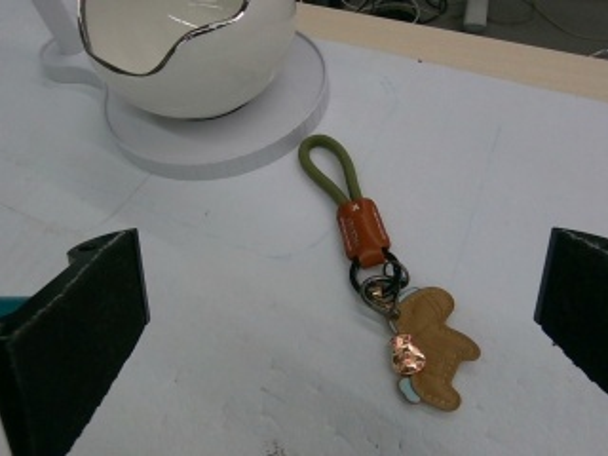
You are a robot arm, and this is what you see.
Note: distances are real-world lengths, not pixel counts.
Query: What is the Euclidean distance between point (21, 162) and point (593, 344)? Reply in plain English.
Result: Roughly 343 mm.
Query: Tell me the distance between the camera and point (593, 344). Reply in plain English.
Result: Around 81 mm.
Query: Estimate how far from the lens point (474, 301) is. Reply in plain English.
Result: I'd say 212 mm.
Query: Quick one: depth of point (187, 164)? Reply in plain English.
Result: Close to 261 mm.
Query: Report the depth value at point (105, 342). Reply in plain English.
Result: Depth: 74 mm.
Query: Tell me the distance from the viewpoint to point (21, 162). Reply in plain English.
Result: That's 292 mm.
